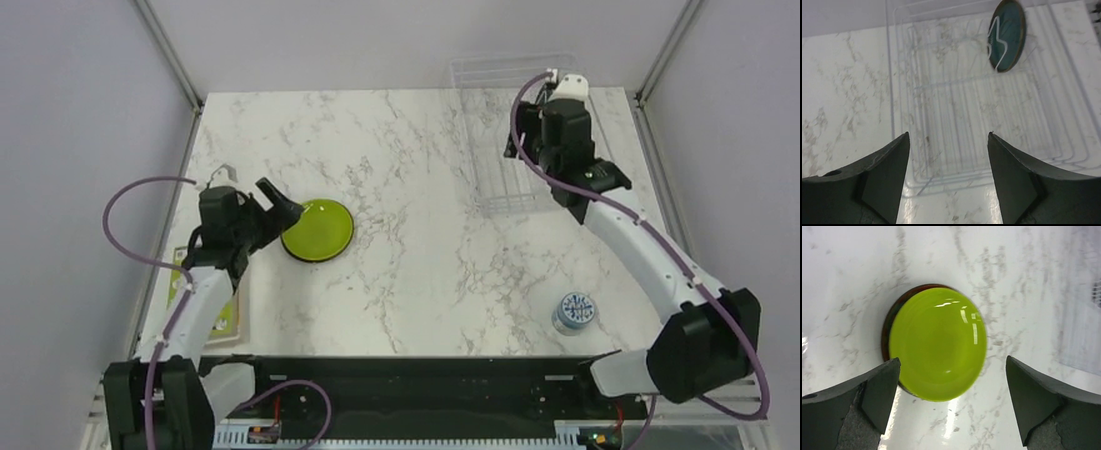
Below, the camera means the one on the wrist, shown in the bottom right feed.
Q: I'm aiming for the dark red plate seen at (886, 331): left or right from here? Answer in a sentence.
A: Relative to the end effector, the dark red plate seen at (886, 331) falls on the left.
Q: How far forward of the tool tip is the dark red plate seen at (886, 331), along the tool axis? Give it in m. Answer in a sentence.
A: The fingertips would come level with the dark red plate seen at (886, 331) after a forward move of 0.069 m.
